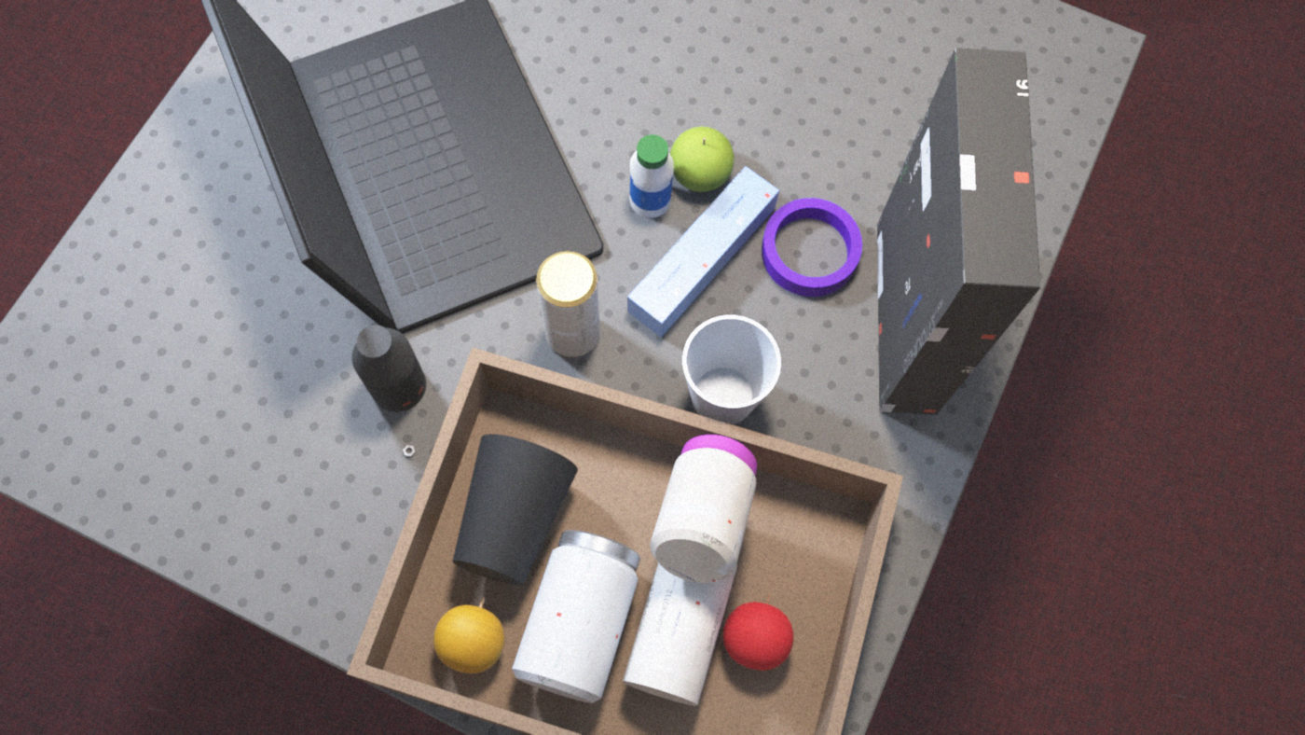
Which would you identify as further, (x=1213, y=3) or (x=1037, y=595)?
(x=1213, y=3)

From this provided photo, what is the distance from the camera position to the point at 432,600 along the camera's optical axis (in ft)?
3.523

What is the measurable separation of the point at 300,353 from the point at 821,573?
21.13 inches

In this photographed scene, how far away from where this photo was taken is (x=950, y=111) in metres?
0.929

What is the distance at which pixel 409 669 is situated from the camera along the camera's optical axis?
3.455 feet

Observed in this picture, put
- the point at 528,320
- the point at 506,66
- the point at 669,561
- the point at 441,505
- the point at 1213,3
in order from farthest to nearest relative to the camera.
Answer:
the point at 1213,3, the point at 506,66, the point at 528,320, the point at 441,505, the point at 669,561

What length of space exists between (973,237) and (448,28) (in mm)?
655

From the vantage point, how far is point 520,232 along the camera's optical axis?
3.898 feet

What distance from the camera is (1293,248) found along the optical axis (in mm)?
2085

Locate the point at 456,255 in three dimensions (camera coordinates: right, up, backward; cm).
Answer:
(-19.3, 11.1, -117.8)

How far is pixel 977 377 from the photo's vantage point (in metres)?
1.160

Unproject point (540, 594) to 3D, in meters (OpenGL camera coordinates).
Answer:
(-0.096, -0.194, -1.021)

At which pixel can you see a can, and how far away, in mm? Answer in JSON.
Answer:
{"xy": [570, 303], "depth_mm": 1034}

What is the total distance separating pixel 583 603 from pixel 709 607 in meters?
0.108

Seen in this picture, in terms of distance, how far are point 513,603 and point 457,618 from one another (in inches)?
2.88

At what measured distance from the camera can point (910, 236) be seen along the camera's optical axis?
1050 millimetres

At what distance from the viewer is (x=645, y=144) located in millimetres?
1123

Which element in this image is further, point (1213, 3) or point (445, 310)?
point (1213, 3)
